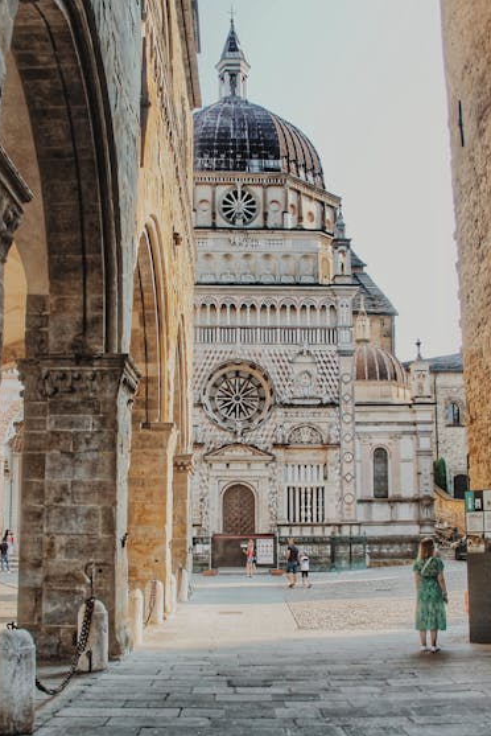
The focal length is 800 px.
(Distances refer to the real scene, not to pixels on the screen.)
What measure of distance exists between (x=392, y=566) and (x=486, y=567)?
28.0 m

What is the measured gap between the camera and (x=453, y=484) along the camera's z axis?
5253cm

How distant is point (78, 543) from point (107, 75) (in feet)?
15.6

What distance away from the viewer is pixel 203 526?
36118mm

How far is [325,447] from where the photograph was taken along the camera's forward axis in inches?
1483

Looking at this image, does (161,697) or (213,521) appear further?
(213,521)

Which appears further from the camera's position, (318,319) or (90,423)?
(318,319)

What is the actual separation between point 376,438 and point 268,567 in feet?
37.1

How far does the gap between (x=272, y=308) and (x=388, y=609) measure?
81.2 feet

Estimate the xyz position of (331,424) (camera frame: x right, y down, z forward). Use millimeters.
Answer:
(4103, 2706, 38140)

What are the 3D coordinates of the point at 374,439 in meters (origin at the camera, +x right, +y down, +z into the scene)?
(6.46, 3.59, 40.32)

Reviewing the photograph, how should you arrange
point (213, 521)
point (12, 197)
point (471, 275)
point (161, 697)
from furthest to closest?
1. point (213, 521)
2. point (471, 275)
3. point (161, 697)
4. point (12, 197)

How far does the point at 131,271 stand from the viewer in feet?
31.3

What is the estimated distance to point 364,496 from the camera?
3908cm

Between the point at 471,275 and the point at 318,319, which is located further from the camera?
the point at 318,319

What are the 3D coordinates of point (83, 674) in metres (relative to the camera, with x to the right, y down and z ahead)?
(-1.50, 2.83, 7.28)

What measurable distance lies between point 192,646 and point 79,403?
3595 millimetres

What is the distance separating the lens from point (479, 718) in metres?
5.56

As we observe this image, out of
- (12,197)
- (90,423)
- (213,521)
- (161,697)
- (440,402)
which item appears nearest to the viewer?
(12,197)

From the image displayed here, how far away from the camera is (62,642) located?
8.13 meters

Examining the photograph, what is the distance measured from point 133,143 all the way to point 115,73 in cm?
143

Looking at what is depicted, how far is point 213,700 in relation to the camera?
20.3 ft

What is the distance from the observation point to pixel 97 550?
8.35 m
